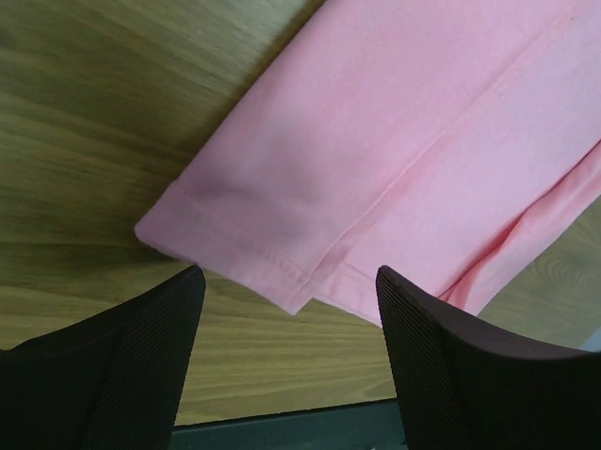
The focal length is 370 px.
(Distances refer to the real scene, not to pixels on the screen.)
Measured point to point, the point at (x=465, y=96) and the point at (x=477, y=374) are 15.0cm apart.
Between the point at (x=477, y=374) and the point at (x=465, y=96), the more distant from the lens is the point at (x=465, y=96).
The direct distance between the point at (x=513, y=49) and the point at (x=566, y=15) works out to 3.3cm.
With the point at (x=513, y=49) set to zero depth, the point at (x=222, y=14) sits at -6.0cm.
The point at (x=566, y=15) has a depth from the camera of 17.6cm.
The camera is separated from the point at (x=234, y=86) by 12.6cm.
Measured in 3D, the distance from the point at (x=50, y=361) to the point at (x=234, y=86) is 9.7cm.
